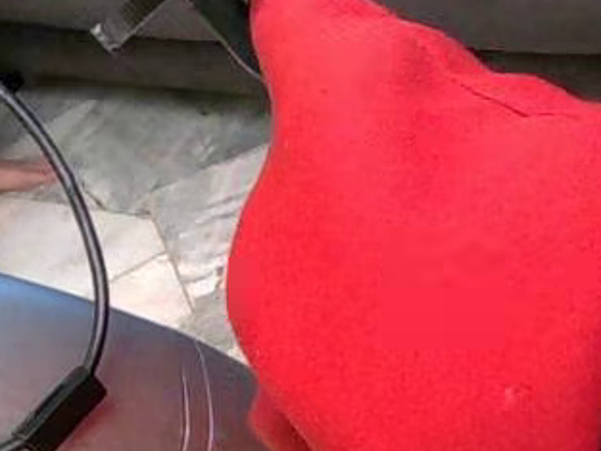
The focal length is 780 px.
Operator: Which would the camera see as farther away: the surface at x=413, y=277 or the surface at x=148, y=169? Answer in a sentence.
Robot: The surface at x=148, y=169, it's more distant.
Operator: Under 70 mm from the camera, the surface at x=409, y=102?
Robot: No.
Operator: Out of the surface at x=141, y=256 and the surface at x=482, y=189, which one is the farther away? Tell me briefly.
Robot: the surface at x=141, y=256
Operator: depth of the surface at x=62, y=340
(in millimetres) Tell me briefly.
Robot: Approximately 280 mm.
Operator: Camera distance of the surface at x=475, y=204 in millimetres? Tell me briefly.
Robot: 72 mm from the camera.
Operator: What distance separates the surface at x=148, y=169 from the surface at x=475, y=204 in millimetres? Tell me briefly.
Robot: Roughly 1303 mm in a straight line.
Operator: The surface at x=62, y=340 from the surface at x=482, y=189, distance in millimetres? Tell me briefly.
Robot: ~233 mm
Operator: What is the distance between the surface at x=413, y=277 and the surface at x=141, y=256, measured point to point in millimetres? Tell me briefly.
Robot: Best guess: 1153 mm.
